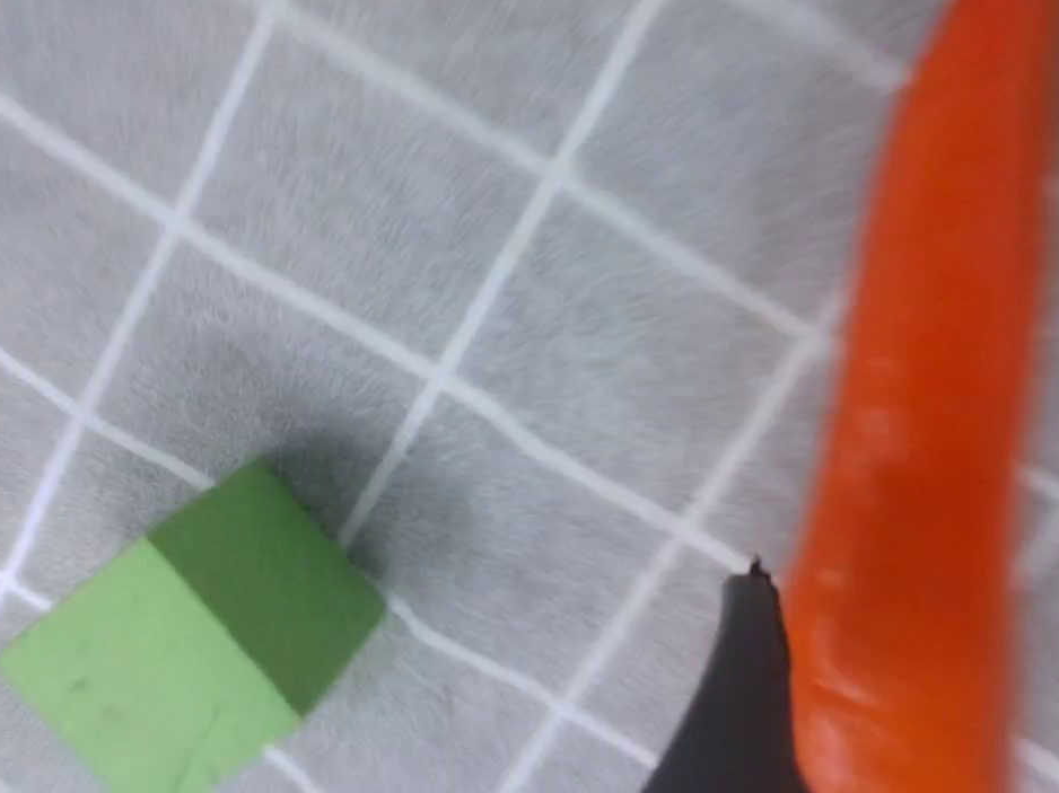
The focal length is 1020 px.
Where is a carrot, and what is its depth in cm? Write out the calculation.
Location: (929, 432)
Edges: (836, 379), (1031, 393)
Apparent size = √((1031 - 836)² + (393 - 379)²) = 196 px
Physical size ≈ 2.9 cm
Depth = focal length · physical size / apparent size = 1020 · 2.9 / 196 = 15.1 cm
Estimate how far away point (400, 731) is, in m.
0.200
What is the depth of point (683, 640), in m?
0.184
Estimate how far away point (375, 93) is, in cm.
17.7
